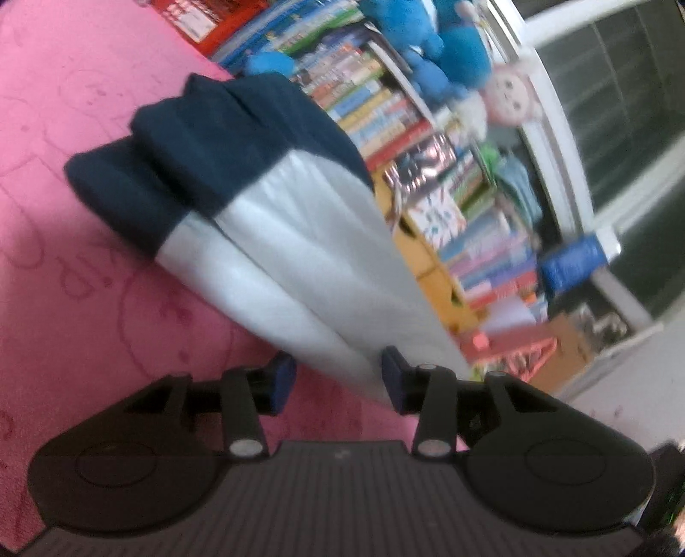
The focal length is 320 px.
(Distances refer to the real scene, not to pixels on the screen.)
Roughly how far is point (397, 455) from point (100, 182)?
0.15 meters

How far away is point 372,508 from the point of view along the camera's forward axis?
42 mm

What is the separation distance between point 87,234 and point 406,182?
1.893ft

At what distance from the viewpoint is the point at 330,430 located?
17.2cm

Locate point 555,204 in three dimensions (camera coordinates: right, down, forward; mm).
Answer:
(664, -225, 807)

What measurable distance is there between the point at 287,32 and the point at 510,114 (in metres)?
0.50

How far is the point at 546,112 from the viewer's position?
24.60 inches

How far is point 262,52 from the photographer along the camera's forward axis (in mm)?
385

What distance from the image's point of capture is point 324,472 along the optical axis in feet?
0.17

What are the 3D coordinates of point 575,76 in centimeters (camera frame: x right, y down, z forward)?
(74.0, -63.4, 64.7)

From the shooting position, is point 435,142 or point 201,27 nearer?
point 201,27

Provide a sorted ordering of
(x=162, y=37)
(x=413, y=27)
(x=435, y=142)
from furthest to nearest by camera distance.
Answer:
(x=435, y=142), (x=413, y=27), (x=162, y=37)

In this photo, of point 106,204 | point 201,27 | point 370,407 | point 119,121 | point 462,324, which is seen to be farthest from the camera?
point 462,324

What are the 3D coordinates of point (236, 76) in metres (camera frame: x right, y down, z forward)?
(-0.170, -0.326, 0.425)

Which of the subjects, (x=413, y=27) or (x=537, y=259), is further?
(x=537, y=259)

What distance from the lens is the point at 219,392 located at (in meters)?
0.09

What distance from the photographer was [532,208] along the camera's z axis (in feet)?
2.35

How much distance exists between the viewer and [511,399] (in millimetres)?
79

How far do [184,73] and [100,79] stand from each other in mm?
168

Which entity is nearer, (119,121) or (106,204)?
(106,204)

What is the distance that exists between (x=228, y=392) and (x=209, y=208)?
0.08m

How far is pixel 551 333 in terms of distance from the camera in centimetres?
60.4

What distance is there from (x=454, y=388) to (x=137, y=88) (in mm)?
286
